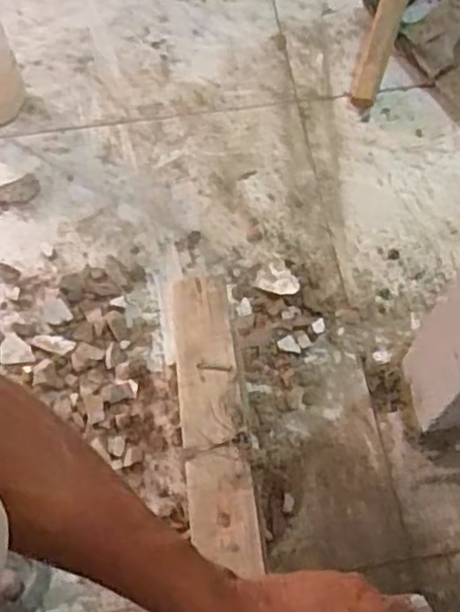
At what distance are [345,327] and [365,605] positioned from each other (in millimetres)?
339

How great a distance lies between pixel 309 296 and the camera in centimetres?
67.9

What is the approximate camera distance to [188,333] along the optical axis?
20.44 inches

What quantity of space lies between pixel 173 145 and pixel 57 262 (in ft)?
0.61

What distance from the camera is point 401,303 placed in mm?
678

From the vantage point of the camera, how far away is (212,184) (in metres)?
0.75

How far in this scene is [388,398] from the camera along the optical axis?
63.9 centimetres

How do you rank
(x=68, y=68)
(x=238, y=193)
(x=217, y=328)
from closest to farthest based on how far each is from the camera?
(x=217, y=328)
(x=238, y=193)
(x=68, y=68)

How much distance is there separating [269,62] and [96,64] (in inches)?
7.87

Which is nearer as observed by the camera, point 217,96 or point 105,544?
point 105,544

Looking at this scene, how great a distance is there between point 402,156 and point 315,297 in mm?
203

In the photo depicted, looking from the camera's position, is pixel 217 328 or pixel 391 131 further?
pixel 391 131

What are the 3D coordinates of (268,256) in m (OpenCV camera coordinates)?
(0.038, -0.049, 0.701)

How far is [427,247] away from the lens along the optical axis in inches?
28.01

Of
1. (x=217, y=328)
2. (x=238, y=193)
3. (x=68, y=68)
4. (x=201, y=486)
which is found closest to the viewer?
(x=201, y=486)

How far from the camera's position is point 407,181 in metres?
0.75

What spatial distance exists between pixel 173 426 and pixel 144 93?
388 mm

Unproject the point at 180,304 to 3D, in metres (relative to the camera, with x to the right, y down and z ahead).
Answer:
(-0.038, -0.001, 0.544)

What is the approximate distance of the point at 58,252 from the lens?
71.2 cm

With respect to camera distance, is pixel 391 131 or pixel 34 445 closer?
pixel 34 445

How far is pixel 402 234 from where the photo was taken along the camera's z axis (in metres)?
0.71

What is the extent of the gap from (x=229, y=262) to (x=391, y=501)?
0.28 meters

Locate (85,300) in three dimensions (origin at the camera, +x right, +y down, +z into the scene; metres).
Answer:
(-0.138, -0.005, 0.680)
